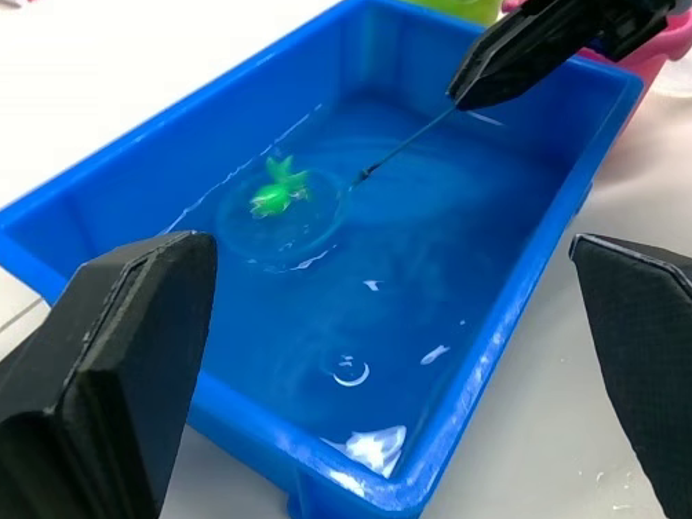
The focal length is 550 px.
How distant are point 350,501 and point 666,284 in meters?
0.118

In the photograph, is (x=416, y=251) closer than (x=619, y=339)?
No

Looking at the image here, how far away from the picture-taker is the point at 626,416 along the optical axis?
0.081m

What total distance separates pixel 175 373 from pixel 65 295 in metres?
0.018

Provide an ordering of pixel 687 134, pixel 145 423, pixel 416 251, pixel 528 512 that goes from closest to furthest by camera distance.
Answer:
pixel 145 423 → pixel 528 512 → pixel 416 251 → pixel 687 134

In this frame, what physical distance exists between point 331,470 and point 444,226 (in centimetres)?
18.0

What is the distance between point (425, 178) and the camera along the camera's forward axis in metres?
0.334

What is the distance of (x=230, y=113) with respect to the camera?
295 millimetres

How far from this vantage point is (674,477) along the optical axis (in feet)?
0.225

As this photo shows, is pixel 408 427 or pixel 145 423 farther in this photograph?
pixel 408 427

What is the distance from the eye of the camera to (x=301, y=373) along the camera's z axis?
0.799 feet

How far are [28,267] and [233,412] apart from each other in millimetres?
98

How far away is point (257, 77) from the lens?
30.2 centimetres

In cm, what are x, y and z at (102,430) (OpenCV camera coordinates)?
(-2.7, 1.9, 6.0)

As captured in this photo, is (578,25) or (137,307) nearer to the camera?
(137,307)

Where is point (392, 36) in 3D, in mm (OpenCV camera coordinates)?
(31, -149, 368)

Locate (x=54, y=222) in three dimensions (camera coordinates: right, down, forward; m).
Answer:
(-0.124, -0.016, 0.233)

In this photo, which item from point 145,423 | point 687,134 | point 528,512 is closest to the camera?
point 145,423

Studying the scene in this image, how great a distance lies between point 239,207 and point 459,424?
0.184 m

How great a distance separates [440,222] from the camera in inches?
12.12

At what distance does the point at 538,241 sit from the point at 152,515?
0.607ft

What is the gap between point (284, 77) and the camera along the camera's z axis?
1.066 feet

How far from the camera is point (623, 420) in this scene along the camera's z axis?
3.25 inches
